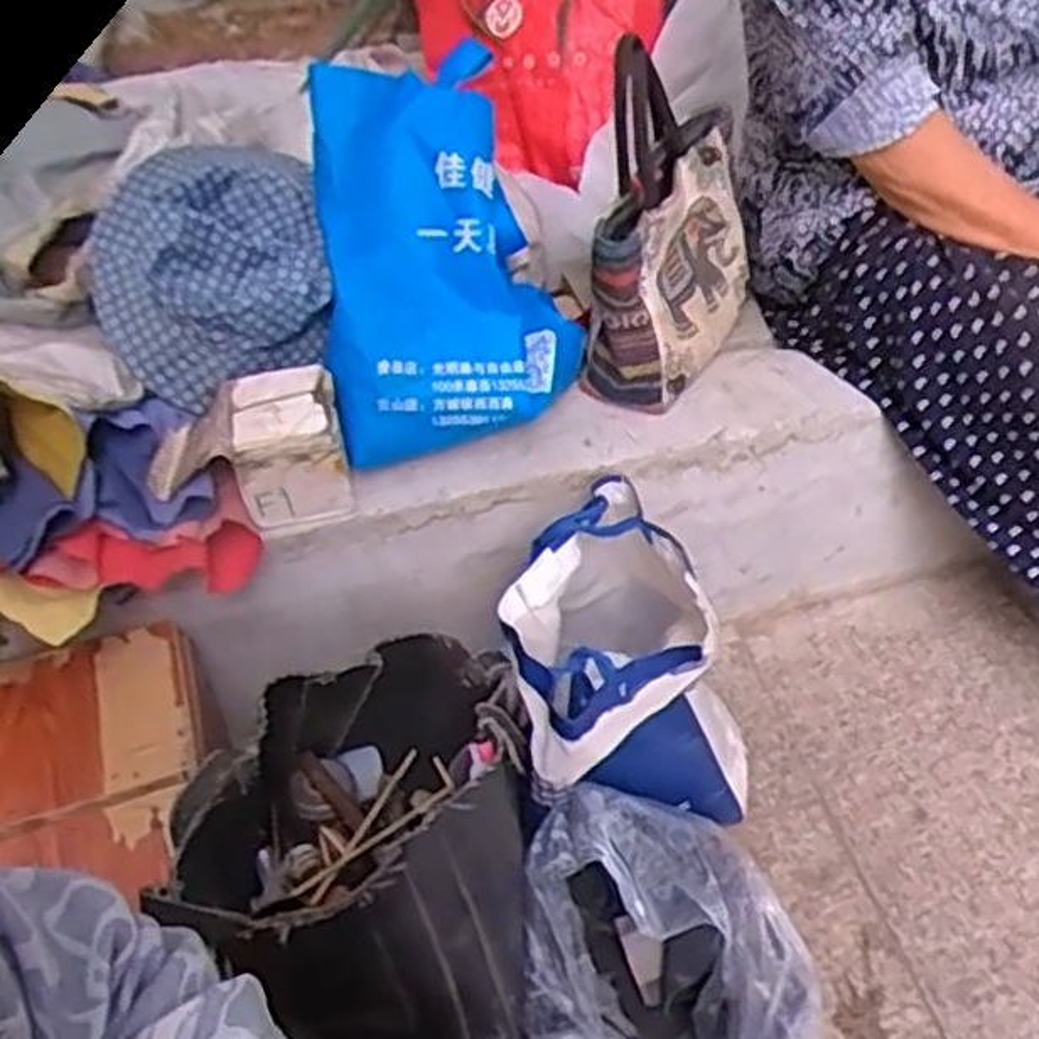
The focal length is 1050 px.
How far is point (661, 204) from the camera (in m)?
0.98
